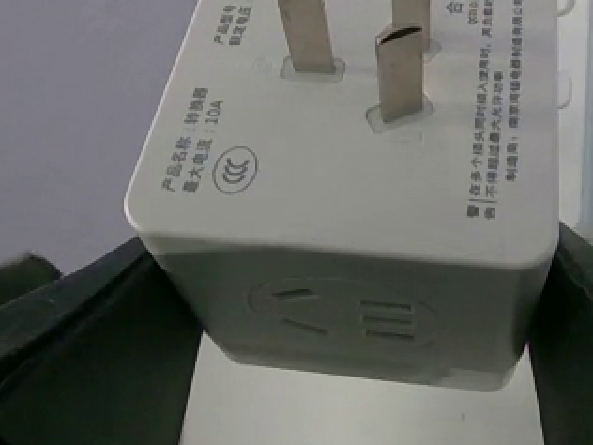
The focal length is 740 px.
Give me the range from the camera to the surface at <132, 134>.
~28.8 in
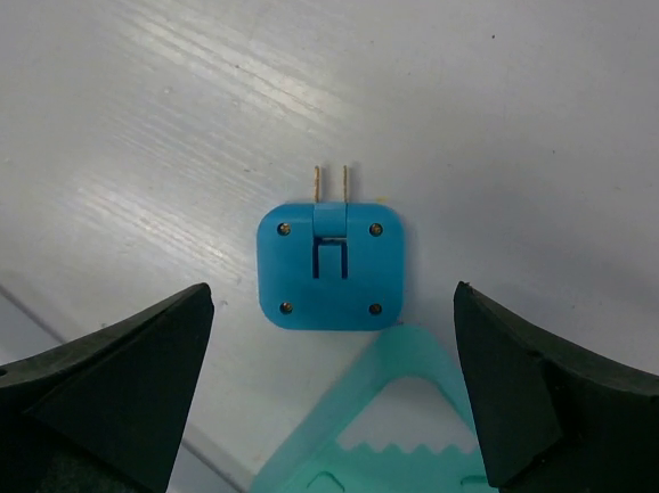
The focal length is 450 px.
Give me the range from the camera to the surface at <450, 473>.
~7.1 in
